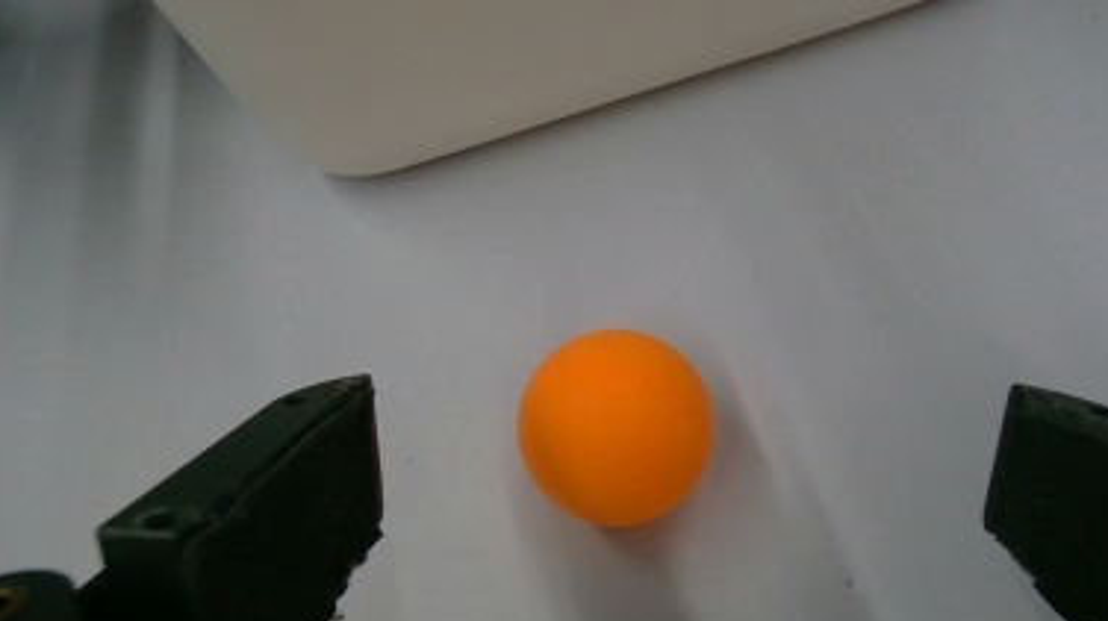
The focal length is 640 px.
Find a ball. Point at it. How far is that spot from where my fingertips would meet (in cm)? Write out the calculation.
Where the fingertips would meet: at (668, 390), depth ≈ 11.2 cm
Ball: at (620, 425), depth ≈ 11.8 cm
Forward = object depth - fingertip depth = 11.8 - 11.2 = 0.6 cm
Right of the fingertips ≈ -0.8 cm
Down from the fingertips ≈ 0.7 cm
Total distance = √(forward² + right² + down²) = √(0.6² + (-0.8)² + 0.7²) = 1.2 cm
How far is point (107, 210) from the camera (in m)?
0.209
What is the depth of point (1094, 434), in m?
0.073
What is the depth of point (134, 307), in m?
0.189
